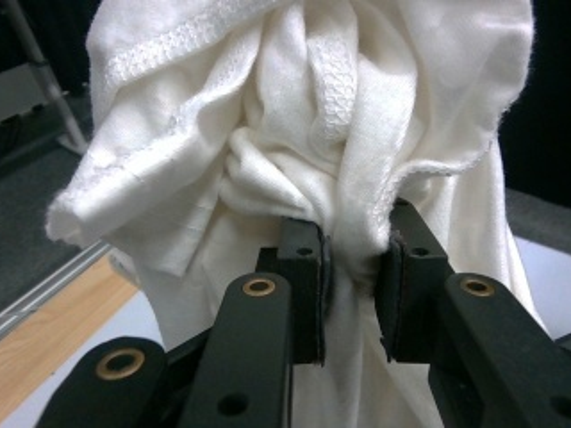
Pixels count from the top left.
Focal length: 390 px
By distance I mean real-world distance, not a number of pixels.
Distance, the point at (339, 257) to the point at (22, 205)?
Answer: Approximately 68.1 inches.
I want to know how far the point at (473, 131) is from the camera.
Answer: The depth is 3.6 inches.
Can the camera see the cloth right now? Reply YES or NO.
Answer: YES
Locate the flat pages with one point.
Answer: I can't see the flat pages here.
